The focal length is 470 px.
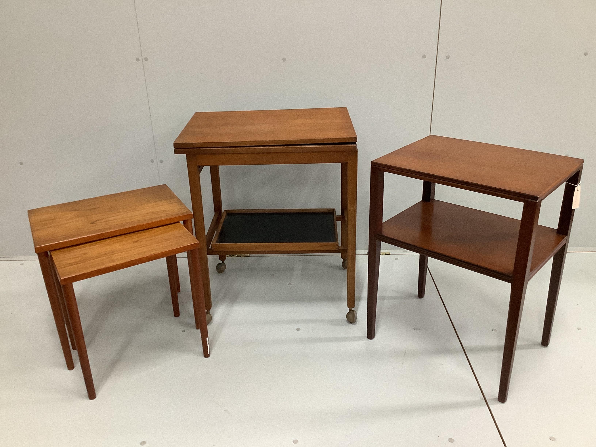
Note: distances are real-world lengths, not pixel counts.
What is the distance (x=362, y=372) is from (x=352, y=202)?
61cm

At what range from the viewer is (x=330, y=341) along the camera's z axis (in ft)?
5.96

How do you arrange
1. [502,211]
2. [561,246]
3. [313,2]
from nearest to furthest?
[561,246] < [313,2] < [502,211]

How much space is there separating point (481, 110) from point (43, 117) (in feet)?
6.74

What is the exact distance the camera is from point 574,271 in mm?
2252

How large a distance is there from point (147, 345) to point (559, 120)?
2074mm

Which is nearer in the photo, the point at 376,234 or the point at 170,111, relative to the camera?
the point at 376,234

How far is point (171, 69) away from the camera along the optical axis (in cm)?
213

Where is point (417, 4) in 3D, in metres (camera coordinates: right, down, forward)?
(0.51, -0.94, 2.01)

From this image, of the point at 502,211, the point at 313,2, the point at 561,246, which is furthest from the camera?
the point at 502,211

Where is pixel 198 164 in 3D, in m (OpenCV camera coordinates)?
(-0.36, -0.21, 1.70)

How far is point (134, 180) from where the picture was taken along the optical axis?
235 centimetres

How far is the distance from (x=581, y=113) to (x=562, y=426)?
1.44 m

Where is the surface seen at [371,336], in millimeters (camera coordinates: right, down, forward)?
(286, 440, 1821)

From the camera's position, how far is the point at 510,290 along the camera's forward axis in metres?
2.02

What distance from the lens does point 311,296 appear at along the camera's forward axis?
6.92ft

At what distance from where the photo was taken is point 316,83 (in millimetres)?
2150

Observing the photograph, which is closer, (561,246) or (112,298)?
(561,246)

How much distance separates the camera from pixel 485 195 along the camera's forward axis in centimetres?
237

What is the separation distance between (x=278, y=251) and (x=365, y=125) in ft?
2.60

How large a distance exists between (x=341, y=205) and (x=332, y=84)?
564 millimetres

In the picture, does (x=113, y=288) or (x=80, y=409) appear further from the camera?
(x=113, y=288)

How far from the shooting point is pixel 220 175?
2.36 metres
